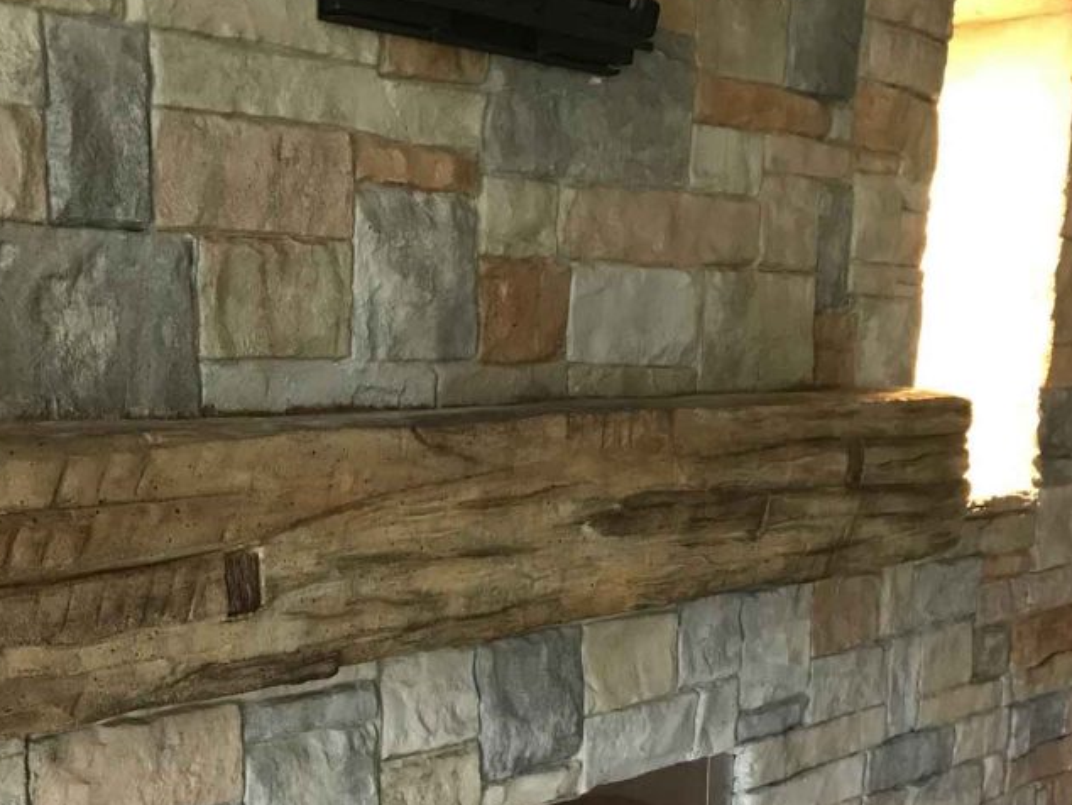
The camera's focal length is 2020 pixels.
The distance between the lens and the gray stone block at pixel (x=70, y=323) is 6.9 ft.
